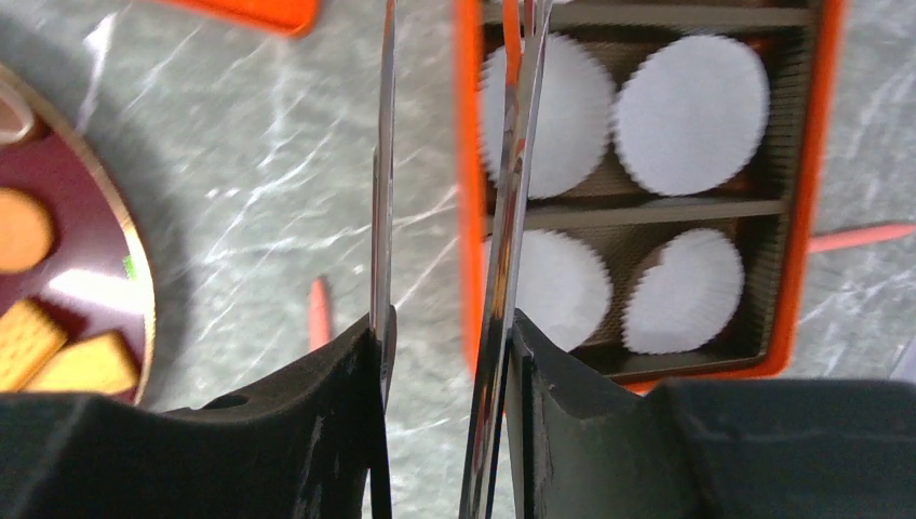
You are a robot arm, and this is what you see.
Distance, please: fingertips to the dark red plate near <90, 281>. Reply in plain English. 239 mm.
